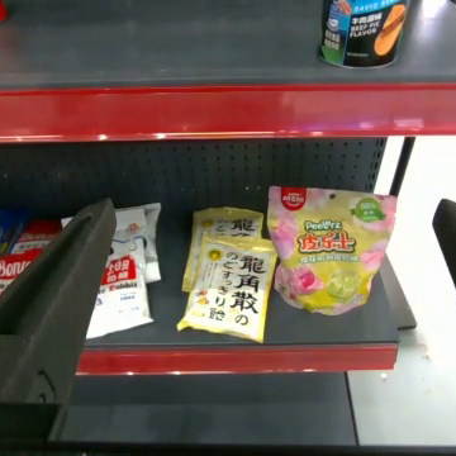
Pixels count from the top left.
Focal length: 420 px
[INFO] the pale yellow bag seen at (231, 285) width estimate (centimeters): 12.4
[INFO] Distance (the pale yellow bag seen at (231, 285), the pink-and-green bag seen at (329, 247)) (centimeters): 17.9
